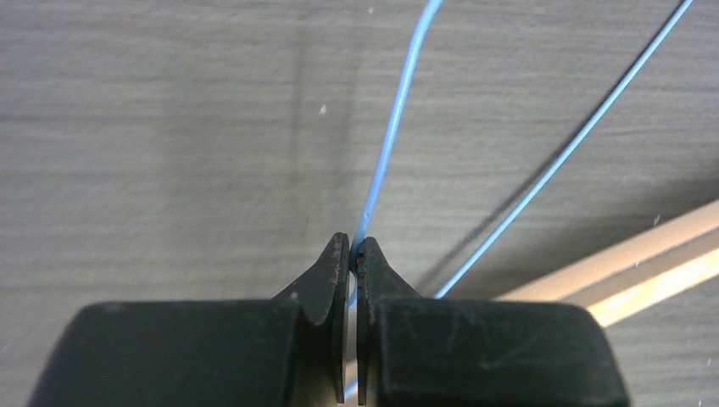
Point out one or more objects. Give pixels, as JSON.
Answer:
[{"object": "blue wire hanger", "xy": [392, 136]}]

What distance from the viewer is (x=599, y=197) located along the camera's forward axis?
8.00 inches

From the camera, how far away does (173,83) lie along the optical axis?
17.0cm

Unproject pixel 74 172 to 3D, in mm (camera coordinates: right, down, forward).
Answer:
(-132, -15, 168)

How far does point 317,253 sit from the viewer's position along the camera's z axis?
7.33 inches

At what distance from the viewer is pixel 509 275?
20.0cm

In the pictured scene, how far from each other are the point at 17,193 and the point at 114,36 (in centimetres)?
8.5

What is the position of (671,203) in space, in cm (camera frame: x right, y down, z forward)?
(18.1, -0.1, 20.9)

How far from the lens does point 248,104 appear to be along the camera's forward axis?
0.175 meters

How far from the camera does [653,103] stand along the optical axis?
0.202 m

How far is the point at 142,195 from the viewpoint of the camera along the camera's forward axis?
173 mm

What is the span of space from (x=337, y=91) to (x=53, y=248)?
15.3cm

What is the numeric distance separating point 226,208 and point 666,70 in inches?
9.77

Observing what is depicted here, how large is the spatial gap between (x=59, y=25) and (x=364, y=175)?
6.03 inches

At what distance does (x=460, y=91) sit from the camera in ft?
0.616
